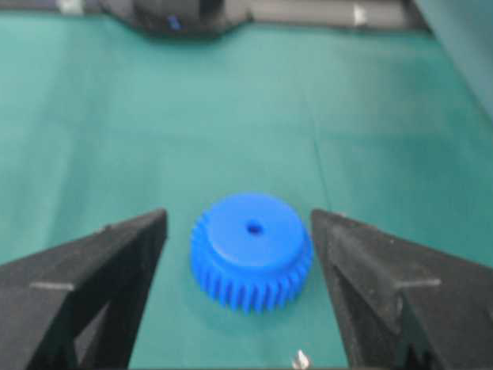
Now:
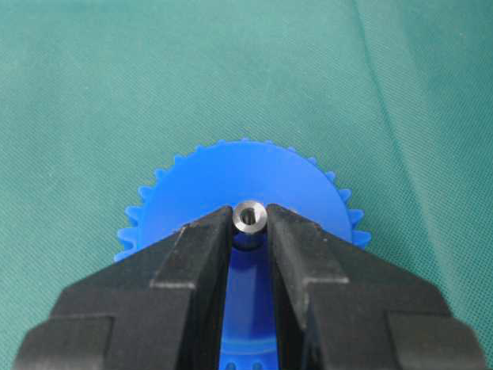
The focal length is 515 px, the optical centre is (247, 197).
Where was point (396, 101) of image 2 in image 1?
[340, 199]
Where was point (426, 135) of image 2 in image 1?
[353, 216]
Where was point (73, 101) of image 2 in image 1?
[177, 180]
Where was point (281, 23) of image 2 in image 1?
[284, 158]
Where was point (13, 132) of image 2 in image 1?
[146, 190]
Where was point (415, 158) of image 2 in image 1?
hidden
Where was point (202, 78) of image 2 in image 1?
[242, 178]
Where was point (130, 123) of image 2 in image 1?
[204, 193]
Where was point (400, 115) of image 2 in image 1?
[341, 205]
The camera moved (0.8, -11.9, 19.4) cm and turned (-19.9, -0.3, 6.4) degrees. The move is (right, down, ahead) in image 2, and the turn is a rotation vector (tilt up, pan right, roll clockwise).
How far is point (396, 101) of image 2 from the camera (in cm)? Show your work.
Match in image 1: (340, 199)
Lens distortion: small
With the camera's turn undone = (340, 199) rotated by (19.9, 0.3, -6.4) degrees = (338, 1)
Shift in y = 1 - 101 = -100 px
Pixels from centre = 1 - 197 = -196 px
Depth = (focal length * move down - pixels from centre * move ahead) / shift = (515 * (-11.9) - (-196) * 19.4) / (-100) = (-6128.5 - (-3802.4)) / (-100) = -2326.1 / (-100) = 23.3 cm
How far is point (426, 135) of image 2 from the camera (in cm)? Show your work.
Match in image 1: (353, 216)
Lens distortion: small
With the camera's turn undone = (353, 216) rotated by (19.9, 0.3, -6.4) degrees = (353, 19)
Shift in y = 19 - 135 = -116 px
Pixels from centre = 19 - 197 = -178 px
Depth = (focal length * move down - pixels from centre * move ahead) / shift = (515 * (-11.9) - (-178) * 19.4) / (-116) = (-6128.5 - (-3453.2)) / (-116) = -2675.3 / (-116) = 23.1 cm
